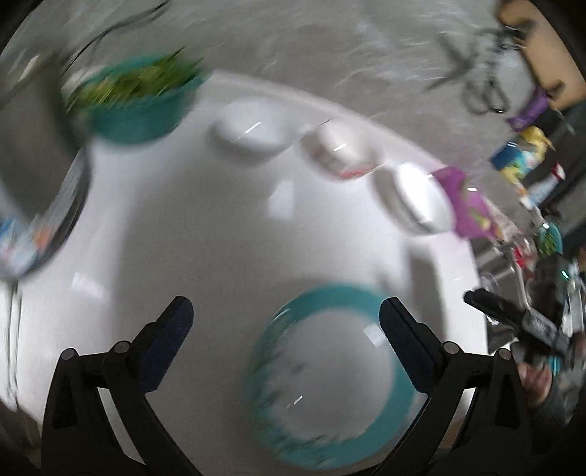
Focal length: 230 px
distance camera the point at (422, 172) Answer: 18.9 in
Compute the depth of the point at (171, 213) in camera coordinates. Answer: 11.3 in
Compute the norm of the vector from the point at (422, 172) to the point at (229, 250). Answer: 19.2 in
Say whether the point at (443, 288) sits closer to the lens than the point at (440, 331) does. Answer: No
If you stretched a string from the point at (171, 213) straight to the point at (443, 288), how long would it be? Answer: 21.1 in
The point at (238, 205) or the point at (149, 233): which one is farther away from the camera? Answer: The point at (238, 205)
